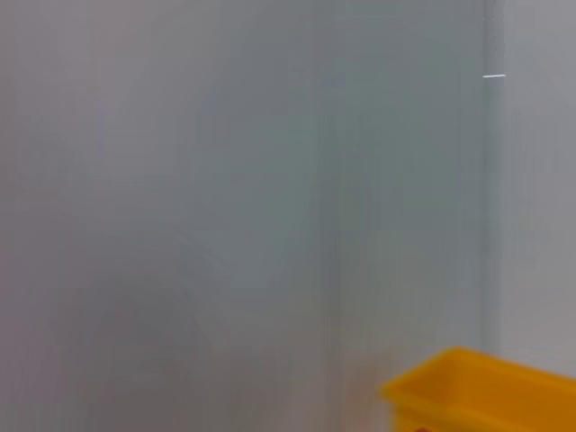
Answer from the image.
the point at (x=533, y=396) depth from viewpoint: 504 mm
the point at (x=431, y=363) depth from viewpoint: 519 mm
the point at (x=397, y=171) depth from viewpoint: 551 mm
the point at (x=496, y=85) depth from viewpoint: 761 mm
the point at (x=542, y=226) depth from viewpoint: 761 mm
